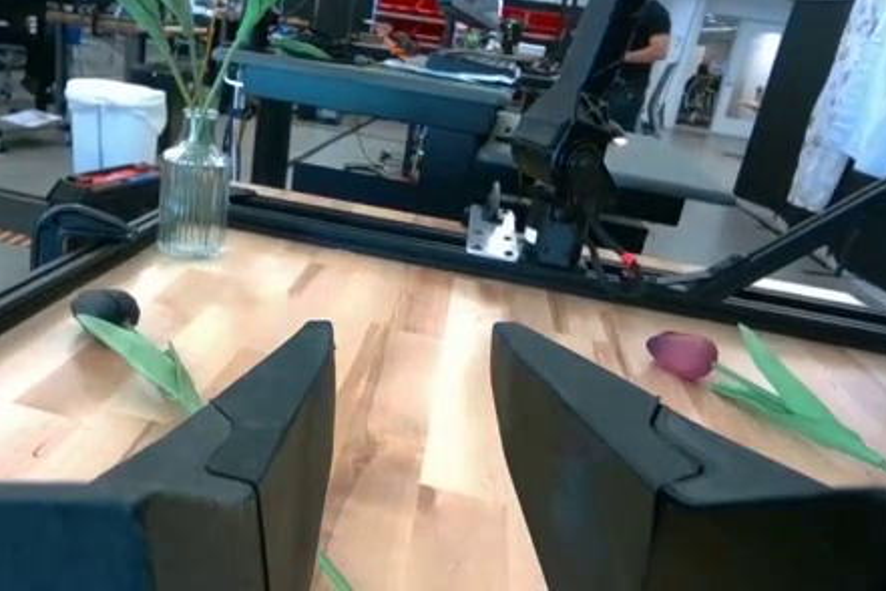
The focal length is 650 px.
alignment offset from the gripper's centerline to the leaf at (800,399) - 28.1cm right, then 19.1cm down
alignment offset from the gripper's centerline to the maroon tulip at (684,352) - 22.9cm right, then 18.8cm down
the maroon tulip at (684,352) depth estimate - 47.6cm
